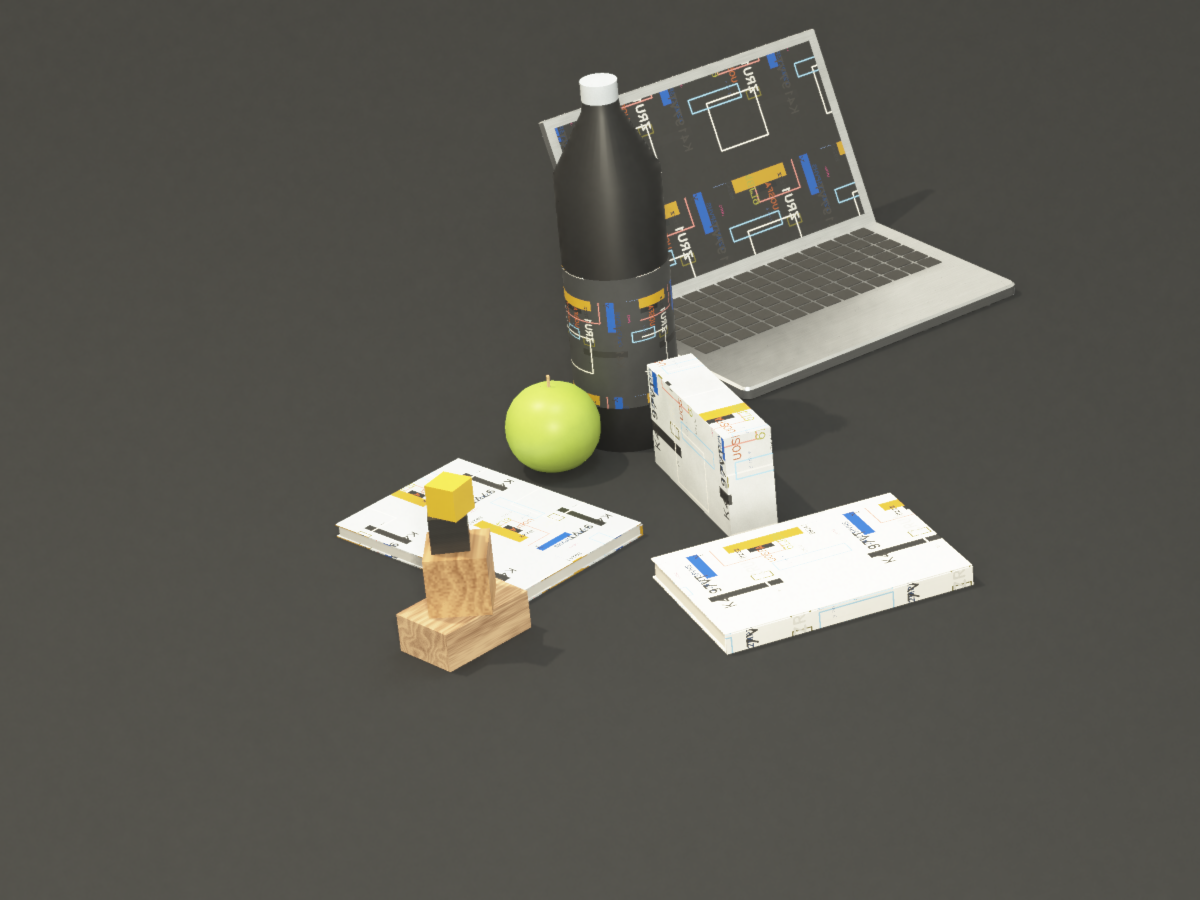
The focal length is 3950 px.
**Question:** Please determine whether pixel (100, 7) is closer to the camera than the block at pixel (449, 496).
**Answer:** no

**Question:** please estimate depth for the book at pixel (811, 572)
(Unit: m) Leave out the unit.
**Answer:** 3.00

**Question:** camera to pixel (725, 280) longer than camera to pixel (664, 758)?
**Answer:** yes

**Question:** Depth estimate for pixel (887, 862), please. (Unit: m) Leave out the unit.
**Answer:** 2.66

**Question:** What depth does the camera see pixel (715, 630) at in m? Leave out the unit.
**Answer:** 2.95

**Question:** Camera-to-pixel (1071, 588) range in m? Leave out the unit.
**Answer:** 2.98

